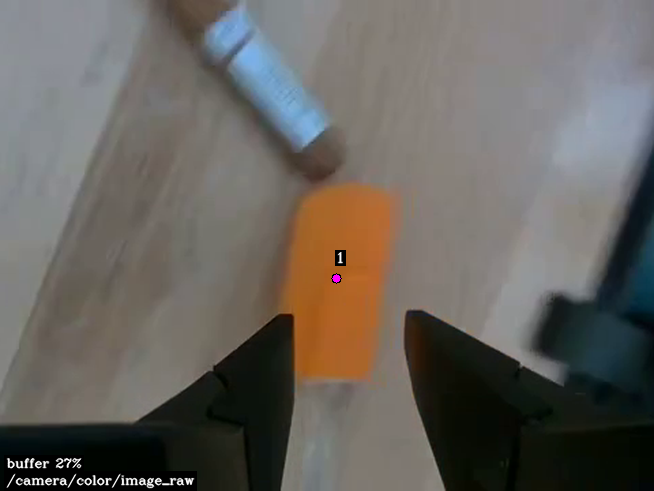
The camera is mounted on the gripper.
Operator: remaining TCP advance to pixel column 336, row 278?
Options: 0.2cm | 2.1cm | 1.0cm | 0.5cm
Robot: 2.1cm
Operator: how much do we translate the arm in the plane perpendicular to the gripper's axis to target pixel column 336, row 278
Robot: left 0.2cm and up 0.4cm
